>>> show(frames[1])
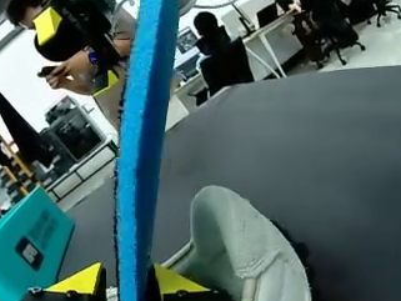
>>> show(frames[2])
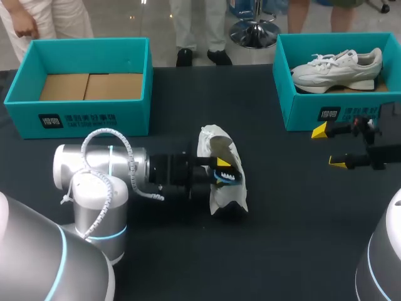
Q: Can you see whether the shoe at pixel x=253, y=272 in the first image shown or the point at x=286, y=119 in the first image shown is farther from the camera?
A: The point at x=286, y=119 in the first image shown
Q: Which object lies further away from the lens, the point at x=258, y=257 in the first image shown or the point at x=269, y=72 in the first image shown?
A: The point at x=269, y=72 in the first image shown
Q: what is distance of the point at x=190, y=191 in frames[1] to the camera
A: About 415 mm
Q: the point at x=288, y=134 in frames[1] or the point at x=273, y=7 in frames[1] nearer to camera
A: The point at x=288, y=134 in frames[1]
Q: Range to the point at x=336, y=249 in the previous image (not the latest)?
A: About 176 mm
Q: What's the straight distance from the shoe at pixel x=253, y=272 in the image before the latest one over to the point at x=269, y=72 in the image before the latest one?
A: About 3621 mm
